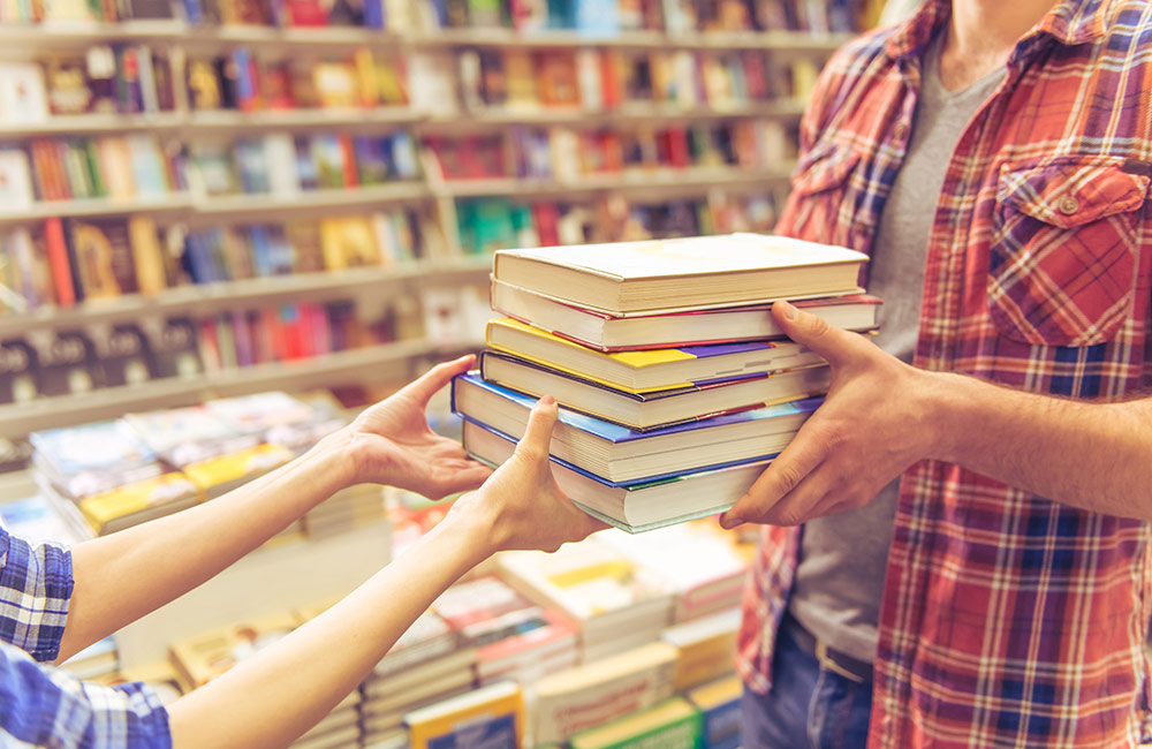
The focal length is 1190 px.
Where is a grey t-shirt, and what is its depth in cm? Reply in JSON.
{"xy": [899, 281], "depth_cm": 90.6}
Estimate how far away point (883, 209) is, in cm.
91.9
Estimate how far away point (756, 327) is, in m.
0.75
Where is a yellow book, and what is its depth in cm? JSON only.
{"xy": [649, 361], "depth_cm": 69.7}
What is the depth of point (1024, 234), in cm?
81.4
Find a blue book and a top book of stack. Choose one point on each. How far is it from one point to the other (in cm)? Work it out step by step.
Blue book: at (631, 445), depth ~ 70.7 cm
Top book of stack: at (682, 272), depth ~ 71.1 cm
Gap across the image ~ 10.7 cm
Depth gap = 71.1 - 70.7 = 0.4 cm
Straight-line distance = sqrt(gap across the image**2 + depth gap**2) = sqrt(10.7**2 + 0.4**2) = 10.7 cm
